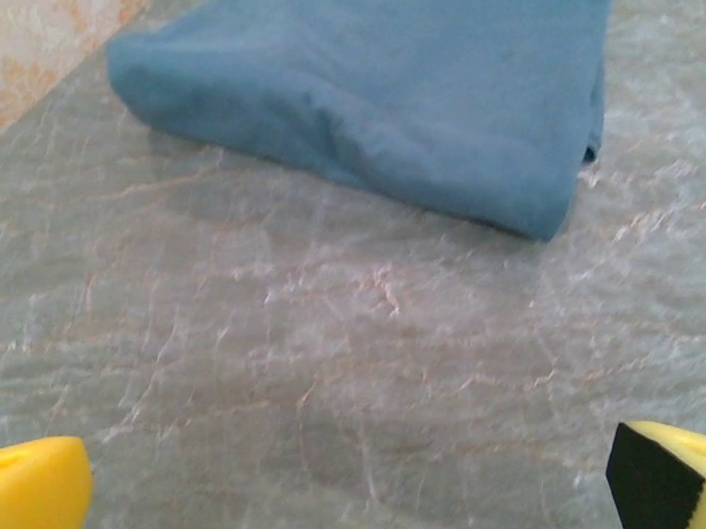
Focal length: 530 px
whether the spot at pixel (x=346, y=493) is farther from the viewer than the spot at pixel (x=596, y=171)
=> nope
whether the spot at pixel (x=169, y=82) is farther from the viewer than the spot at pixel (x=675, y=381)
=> yep
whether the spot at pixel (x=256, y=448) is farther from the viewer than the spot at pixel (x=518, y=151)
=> nope
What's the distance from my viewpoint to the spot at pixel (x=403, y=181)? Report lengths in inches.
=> ~8.2 in
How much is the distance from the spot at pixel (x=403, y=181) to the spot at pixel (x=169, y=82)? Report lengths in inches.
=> ~4.3 in
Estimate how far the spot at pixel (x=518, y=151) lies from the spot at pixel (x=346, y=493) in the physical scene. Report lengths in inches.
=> ~5.2 in
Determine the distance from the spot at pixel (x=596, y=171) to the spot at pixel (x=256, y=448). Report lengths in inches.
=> ~7.3 in
